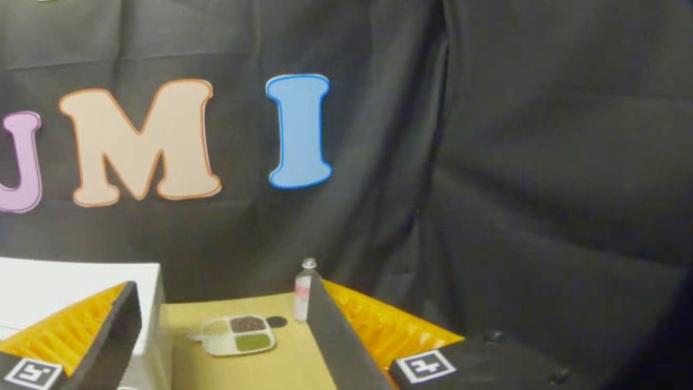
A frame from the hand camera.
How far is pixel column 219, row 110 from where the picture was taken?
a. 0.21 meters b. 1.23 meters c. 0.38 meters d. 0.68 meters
d.
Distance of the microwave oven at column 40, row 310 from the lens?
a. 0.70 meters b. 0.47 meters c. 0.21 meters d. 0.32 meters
d.
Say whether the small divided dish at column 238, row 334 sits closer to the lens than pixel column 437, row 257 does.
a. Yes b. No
a.
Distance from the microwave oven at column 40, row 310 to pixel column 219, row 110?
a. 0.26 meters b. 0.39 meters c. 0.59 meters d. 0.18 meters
c.
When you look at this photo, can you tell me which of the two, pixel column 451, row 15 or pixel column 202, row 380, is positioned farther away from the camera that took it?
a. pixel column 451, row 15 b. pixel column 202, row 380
a.
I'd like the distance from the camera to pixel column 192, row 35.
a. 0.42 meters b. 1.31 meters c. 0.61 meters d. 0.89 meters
c.
